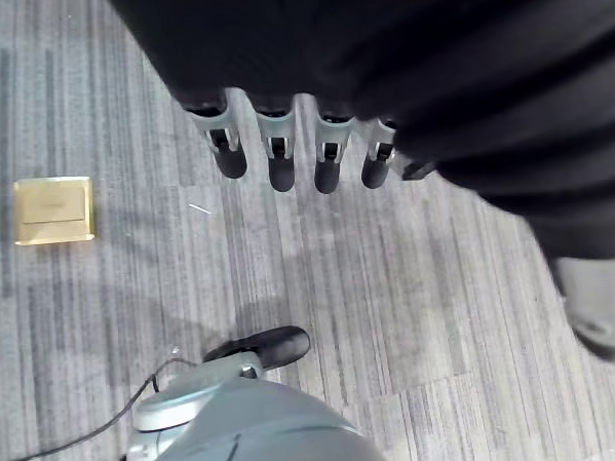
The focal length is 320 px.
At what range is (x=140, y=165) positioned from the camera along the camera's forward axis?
640 mm

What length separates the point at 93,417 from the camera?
0.547 metres

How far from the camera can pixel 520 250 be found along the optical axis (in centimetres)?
76.1

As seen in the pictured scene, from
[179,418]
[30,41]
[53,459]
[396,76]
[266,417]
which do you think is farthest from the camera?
[30,41]

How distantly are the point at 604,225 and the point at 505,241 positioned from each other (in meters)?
0.768

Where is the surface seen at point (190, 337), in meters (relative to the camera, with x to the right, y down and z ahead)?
(-0.218, 0.200, 0.602)

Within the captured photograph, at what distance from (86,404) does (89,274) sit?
0.727ft

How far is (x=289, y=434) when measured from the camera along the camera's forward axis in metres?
0.171

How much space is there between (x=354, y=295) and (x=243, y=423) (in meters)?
0.491

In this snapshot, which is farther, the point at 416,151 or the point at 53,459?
the point at 53,459

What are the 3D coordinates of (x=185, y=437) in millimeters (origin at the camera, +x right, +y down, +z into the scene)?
(-79, 134, 205)

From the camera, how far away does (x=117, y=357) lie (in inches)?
22.76

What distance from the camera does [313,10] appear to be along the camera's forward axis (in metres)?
0.069

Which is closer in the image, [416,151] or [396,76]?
[396,76]

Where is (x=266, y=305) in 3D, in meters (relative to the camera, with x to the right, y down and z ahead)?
(-0.081, 0.149, 0.633)

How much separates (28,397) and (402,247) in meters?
0.738

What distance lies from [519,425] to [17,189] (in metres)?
1.099

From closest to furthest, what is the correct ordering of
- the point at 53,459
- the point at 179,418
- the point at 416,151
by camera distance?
the point at 416,151 < the point at 179,418 < the point at 53,459

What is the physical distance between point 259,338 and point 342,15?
22.77 inches

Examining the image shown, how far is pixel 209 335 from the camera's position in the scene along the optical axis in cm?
60.8

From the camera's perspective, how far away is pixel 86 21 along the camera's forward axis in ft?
2.184

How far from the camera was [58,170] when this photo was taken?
0.612m

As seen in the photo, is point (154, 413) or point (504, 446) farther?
point (504, 446)
